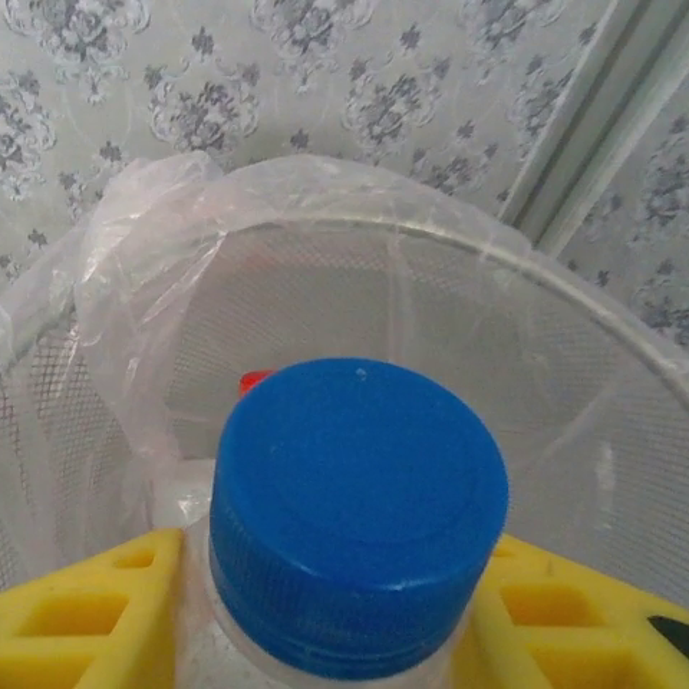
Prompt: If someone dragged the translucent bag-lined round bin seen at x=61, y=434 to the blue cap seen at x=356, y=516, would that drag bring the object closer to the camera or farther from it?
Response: closer

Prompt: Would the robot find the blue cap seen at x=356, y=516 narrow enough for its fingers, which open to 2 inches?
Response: yep

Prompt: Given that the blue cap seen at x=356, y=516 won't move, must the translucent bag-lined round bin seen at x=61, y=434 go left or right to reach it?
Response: right

